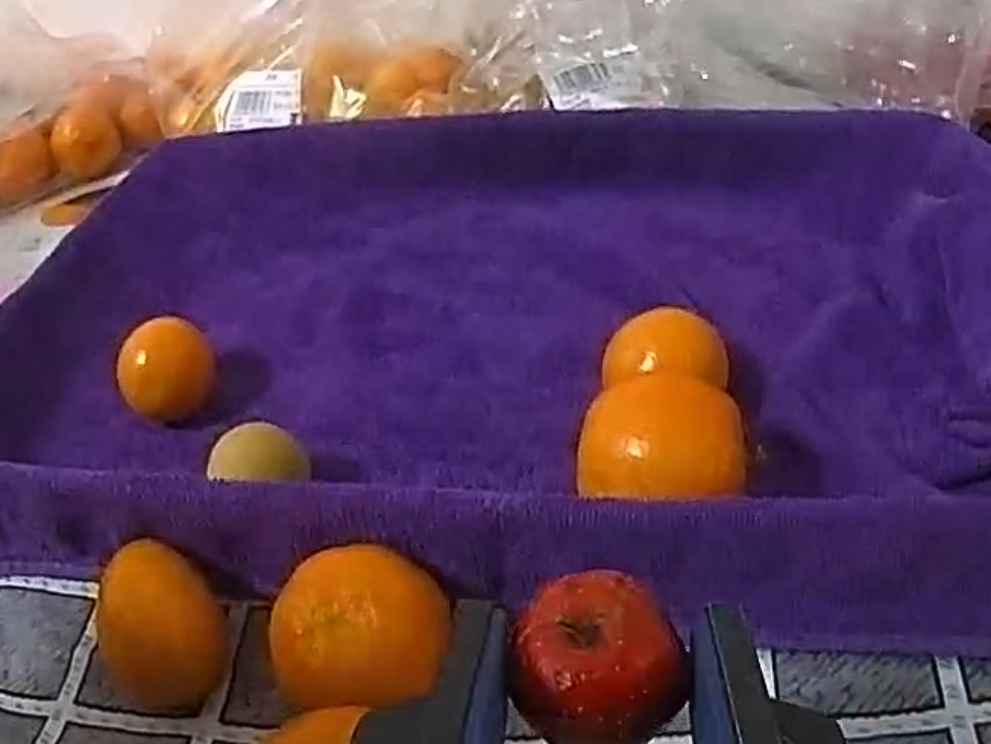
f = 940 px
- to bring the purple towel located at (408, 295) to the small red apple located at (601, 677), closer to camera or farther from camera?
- Closer
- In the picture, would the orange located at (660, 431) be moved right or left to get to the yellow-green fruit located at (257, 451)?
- Left
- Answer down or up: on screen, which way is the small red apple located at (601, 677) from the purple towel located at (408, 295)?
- Down
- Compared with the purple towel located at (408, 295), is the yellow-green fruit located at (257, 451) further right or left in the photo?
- Left
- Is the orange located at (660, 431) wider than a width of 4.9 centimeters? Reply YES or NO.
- NO
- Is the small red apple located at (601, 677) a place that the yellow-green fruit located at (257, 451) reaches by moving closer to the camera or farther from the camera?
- Closer
